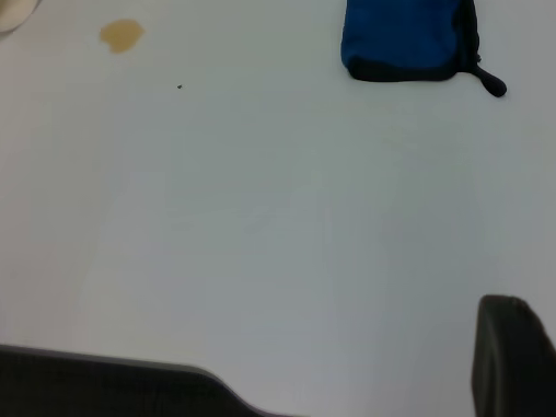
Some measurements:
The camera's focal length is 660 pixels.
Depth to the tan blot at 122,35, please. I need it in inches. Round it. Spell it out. twenty-five inches
